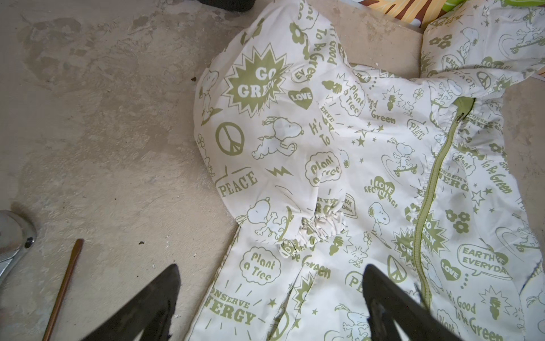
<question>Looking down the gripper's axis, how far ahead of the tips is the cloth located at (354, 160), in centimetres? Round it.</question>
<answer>20 centimetres</answer>
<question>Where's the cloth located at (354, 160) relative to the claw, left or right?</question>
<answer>Right</answer>
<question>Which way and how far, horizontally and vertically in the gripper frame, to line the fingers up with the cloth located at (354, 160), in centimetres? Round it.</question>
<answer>Right by 12 centimetres; down by 3 centimetres</answer>
